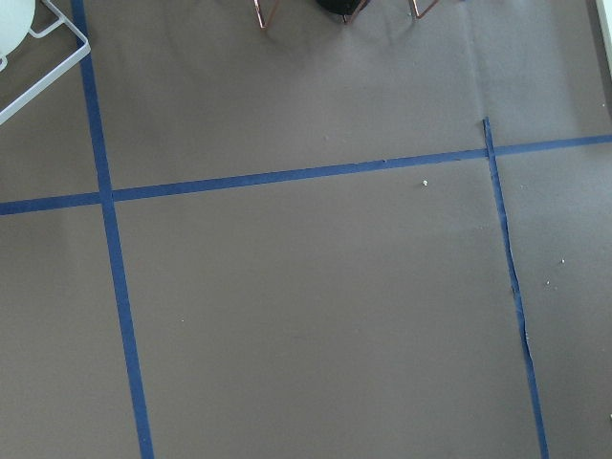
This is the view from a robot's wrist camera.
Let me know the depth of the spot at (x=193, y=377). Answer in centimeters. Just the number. 38.8
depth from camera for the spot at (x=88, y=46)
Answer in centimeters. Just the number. 37.4
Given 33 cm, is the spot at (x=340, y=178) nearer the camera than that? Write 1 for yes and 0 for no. 0
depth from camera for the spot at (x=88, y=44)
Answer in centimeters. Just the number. 37.2
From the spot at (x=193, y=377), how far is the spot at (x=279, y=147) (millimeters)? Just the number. 223
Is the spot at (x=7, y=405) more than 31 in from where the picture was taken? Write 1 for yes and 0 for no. 0
